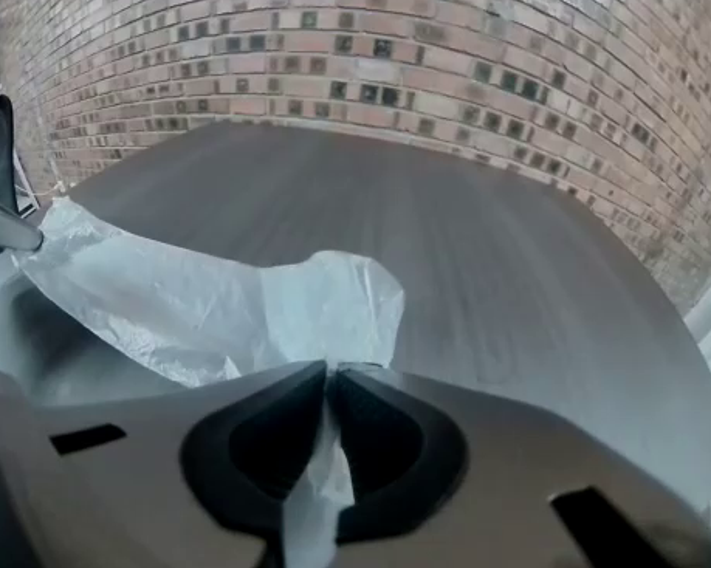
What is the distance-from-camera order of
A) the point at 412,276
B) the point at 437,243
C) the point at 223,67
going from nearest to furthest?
the point at 412,276
the point at 437,243
the point at 223,67

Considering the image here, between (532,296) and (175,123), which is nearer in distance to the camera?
(532,296)

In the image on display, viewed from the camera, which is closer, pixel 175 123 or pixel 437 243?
pixel 437 243

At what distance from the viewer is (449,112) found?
1.596ft

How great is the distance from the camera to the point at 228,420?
0.06m

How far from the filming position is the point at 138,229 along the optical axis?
18.2 cm

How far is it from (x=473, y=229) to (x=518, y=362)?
182mm

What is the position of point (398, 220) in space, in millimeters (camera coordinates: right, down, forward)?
(53, -75, 273)

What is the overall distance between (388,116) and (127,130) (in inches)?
38.52

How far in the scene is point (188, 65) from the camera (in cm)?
39.6

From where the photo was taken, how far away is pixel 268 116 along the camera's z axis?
0.52 meters

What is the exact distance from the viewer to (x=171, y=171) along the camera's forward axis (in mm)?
273

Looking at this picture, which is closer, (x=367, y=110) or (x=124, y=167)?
(x=124, y=167)

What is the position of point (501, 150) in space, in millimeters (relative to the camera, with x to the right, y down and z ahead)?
(421, -356, 540)

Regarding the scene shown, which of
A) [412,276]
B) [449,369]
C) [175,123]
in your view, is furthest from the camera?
[175,123]

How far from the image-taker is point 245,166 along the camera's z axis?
1.027 feet

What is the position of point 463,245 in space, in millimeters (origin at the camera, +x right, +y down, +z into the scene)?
(127, -42, 261)

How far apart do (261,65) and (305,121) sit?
20.2 cm

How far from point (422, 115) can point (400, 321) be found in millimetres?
578

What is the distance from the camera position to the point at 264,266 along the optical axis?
0.19 meters

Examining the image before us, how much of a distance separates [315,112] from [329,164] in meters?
0.30

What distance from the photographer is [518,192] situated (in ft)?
1.44

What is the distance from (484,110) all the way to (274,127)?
1.829ft
